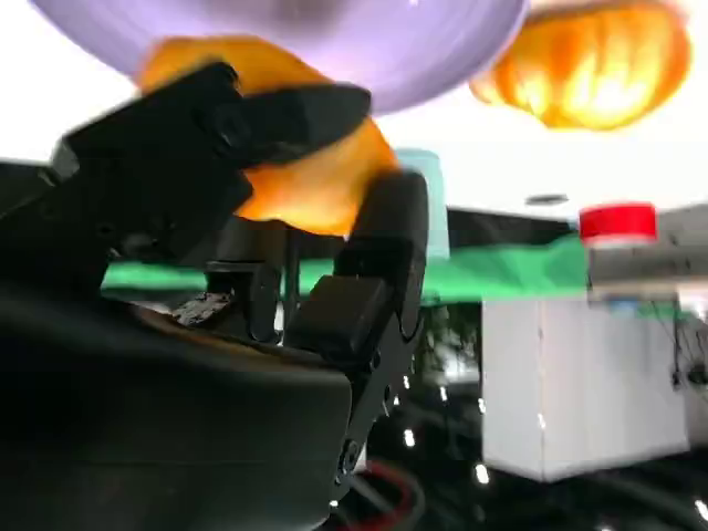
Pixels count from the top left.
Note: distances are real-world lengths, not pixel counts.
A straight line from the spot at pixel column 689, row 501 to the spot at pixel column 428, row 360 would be 2.28 m long.
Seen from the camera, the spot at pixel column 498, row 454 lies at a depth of 2.46 m.
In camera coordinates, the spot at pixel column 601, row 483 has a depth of 3.86 m.
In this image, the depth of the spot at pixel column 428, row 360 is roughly 4.03 m.
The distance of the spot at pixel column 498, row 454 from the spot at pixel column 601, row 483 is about 2.17 m.
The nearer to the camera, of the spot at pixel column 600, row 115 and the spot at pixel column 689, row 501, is the spot at pixel column 600, row 115.
